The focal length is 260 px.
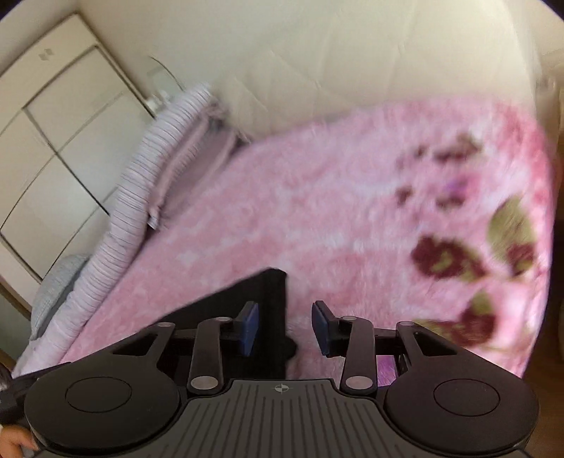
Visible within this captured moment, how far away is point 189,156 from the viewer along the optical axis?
0.82 meters

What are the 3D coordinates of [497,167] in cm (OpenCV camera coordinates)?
(21.1, -7.7, 18.5)

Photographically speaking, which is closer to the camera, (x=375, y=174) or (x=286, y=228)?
(x=375, y=174)

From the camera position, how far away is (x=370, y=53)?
37.0 centimetres

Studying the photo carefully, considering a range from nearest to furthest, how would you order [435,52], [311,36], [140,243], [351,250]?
[351,250]
[435,52]
[311,36]
[140,243]

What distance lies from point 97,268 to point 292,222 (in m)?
0.69

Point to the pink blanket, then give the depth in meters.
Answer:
(317, 211), 0.334 meters

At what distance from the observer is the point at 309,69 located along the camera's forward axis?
0.50m

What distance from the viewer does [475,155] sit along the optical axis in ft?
0.69

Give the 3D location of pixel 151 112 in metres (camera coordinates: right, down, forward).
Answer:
(-1.086, -1.113, 1.800)

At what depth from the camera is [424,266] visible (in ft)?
0.59

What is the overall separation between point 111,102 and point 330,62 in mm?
2126

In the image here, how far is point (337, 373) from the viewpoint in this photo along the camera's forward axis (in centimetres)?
16.3

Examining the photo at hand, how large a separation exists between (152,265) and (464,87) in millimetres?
791

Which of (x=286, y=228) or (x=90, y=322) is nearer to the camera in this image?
(x=286, y=228)

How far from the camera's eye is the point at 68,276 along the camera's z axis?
752mm

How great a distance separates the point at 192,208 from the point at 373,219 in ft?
2.03

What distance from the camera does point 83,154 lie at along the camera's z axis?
63.62 inches
